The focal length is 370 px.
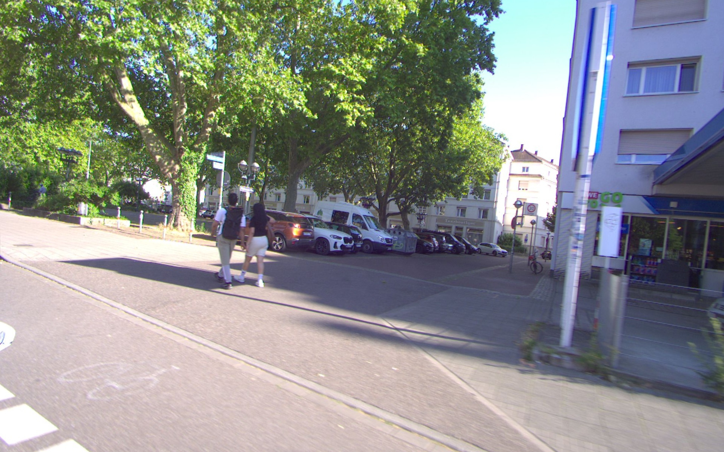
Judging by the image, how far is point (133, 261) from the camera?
9.46m

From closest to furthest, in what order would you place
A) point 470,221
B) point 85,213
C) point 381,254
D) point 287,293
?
point 287,293 → point 85,213 → point 381,254 → point 470,221

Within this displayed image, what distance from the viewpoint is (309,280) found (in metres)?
9.21

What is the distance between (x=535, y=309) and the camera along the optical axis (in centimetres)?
815

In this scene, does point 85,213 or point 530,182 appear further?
point 530,182

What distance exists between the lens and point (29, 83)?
19.3 meters

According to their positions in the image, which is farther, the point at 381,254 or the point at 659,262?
the point at 381,254

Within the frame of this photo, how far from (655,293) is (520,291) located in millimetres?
6878

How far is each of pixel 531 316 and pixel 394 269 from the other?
7.49m

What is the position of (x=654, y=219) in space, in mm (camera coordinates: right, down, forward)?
(12260, -670, 15715)

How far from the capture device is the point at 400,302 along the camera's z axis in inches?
302

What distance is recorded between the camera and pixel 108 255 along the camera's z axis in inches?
400

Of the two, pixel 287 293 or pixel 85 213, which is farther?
pixel 85 213

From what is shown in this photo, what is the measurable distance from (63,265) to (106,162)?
242ft

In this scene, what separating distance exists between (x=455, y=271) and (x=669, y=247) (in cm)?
1092

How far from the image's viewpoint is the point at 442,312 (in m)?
6.92

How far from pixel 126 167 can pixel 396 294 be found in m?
72.0

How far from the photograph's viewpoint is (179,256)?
11203 millimetres

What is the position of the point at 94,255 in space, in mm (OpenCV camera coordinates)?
(-7162, 503, 9886)

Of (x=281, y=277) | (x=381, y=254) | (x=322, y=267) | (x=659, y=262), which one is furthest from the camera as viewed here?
(x=381, y=254)

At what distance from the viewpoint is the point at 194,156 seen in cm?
1804

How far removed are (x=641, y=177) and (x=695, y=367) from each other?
1344 centimetres

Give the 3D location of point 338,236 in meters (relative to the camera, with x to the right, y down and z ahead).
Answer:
(-1.13, 0.03, 16.43)
